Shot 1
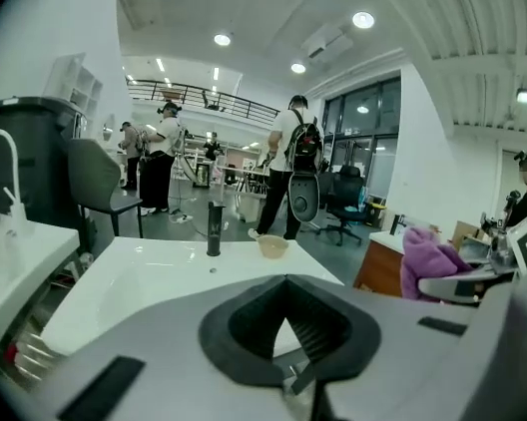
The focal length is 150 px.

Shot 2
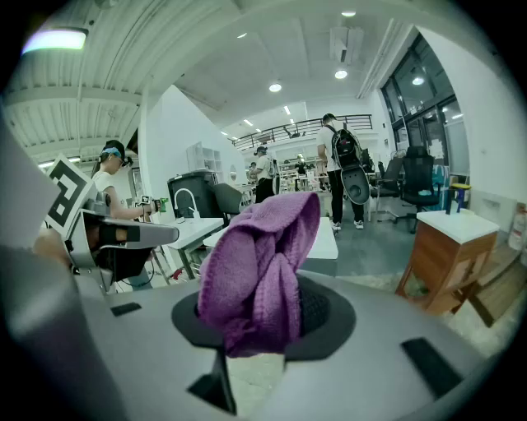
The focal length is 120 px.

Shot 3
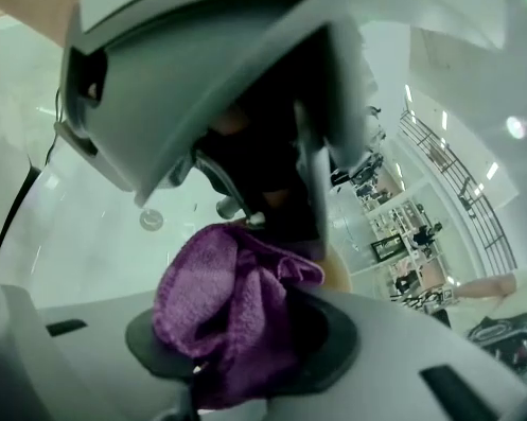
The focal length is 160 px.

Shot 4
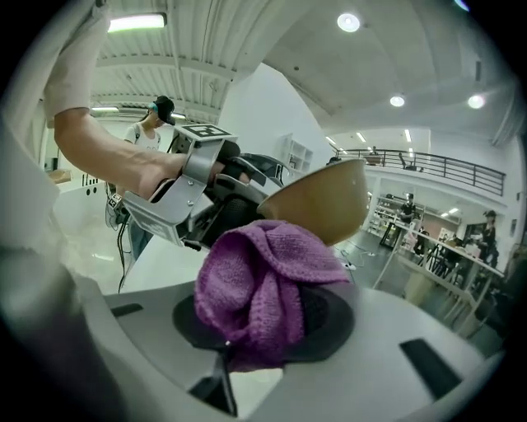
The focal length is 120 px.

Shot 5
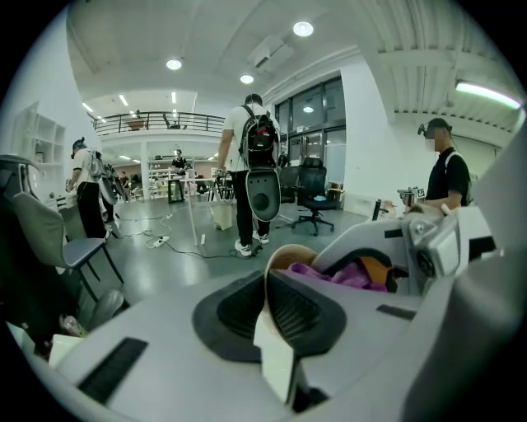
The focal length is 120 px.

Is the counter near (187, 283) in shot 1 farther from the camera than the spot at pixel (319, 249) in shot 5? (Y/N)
N
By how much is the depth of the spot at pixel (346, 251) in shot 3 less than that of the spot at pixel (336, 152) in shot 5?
144 cm
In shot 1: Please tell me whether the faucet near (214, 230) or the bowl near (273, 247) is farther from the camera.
the bowl
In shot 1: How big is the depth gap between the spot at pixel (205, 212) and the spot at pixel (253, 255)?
about 173 cm
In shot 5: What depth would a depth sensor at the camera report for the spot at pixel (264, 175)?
about 92 cm
